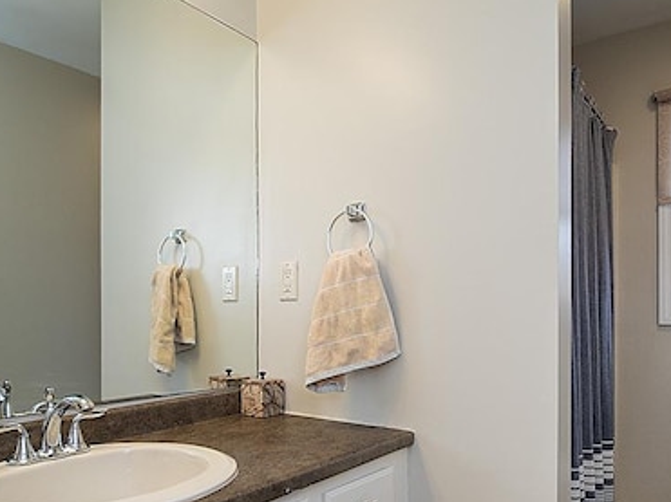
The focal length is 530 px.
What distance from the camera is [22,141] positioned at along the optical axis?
129cm

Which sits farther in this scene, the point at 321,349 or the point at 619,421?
the point at 619,421

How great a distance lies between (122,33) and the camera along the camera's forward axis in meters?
1.54

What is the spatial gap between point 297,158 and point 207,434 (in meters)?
0.88

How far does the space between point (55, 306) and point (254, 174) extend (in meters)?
0.76

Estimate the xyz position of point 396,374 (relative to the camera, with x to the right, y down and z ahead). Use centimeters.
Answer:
(17, 35, 143)

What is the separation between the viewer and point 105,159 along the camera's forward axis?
1.46 meters

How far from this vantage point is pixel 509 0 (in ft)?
4.44

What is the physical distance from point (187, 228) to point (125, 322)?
1.17 feet

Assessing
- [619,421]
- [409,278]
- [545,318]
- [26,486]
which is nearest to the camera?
[26,486]

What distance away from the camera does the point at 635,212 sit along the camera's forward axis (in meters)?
2.56

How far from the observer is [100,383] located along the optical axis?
136 centimetres

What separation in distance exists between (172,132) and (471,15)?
0.92 meters

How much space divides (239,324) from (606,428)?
4.87 feet

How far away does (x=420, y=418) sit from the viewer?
1380mm

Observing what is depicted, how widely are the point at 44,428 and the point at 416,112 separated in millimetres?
1188

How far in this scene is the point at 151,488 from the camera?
1.15 meters

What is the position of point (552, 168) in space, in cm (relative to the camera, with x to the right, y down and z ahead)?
(51, -19, 124)

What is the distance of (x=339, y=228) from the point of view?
1.59m

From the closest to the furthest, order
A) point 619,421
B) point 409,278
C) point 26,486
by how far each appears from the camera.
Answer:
point 26,486
point 409,278
point 619,421

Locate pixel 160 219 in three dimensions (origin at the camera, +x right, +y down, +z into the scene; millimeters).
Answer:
(-517, -85, 1599)

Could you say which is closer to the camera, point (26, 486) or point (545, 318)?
point (26, 486)
